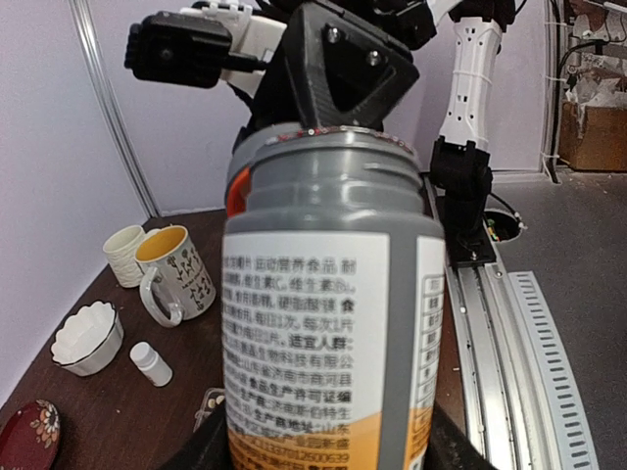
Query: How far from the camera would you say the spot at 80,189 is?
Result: roughly 24.4in
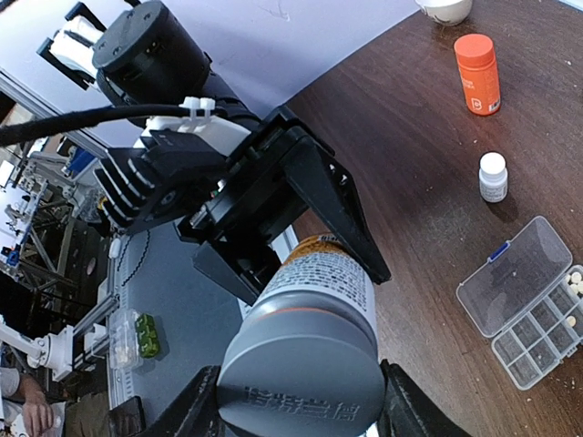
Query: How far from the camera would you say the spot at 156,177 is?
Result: roughly 3.5in
